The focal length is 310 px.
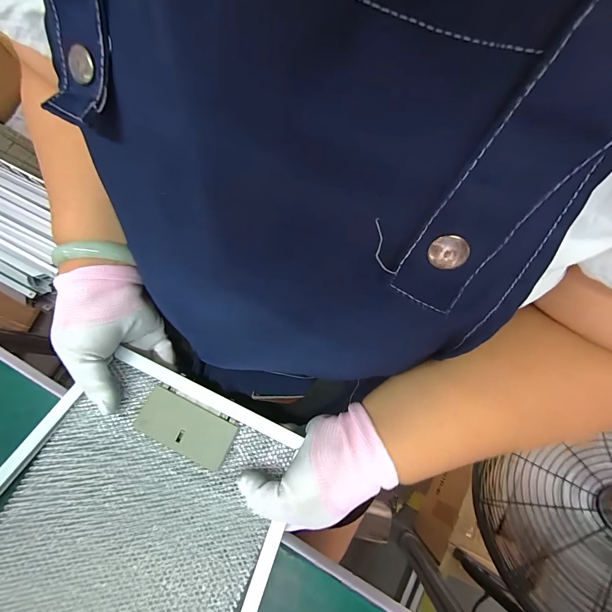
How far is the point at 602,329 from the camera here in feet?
0.610

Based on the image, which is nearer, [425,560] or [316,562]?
[316,562]

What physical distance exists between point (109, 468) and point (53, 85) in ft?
1.043

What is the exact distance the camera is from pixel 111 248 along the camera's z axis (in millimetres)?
262

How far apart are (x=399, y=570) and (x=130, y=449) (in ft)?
2.732

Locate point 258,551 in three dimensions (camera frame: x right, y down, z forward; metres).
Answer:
(-0.037, 0.194, 0.241)

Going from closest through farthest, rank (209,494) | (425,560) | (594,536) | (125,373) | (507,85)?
(507,85)
(209,494)
(125,373)
(594,536)
(425,560)

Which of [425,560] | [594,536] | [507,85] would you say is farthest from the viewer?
[425,560]

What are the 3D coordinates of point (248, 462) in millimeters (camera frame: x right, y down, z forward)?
(-49, 134, 261)

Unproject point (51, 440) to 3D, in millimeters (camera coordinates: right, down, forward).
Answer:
(-219, 116, 263)

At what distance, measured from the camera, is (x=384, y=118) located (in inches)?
4.32

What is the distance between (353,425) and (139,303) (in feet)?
0.704

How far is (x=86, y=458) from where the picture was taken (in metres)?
0.264

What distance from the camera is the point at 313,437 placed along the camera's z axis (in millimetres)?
242

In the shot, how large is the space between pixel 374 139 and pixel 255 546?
0.292 metres

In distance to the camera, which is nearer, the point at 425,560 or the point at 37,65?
the point at 37,65

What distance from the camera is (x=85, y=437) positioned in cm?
26.8

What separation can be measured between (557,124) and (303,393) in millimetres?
248

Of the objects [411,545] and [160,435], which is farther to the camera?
[411,545]

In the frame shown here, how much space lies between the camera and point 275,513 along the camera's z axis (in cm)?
21.4

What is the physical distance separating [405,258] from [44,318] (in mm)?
1365

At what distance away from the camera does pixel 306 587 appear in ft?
0.791

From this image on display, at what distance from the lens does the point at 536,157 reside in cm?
9.3
